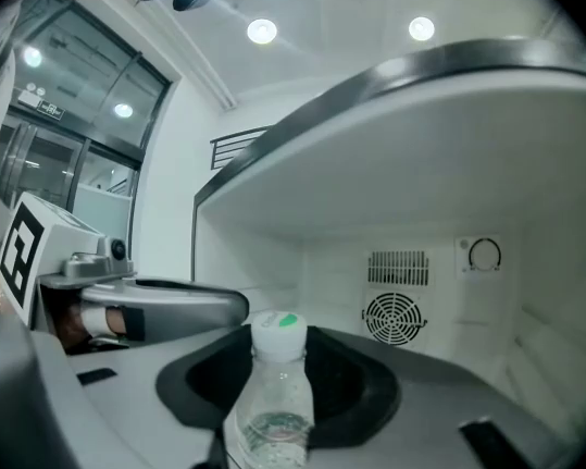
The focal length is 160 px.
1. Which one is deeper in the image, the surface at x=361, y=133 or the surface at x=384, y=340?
surface at x=384, y=340
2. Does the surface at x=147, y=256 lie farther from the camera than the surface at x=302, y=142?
Yes.
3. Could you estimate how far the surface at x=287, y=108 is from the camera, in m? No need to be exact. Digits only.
3.1
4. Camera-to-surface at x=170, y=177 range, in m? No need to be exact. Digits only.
2.2
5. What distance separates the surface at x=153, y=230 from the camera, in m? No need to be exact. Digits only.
2.0
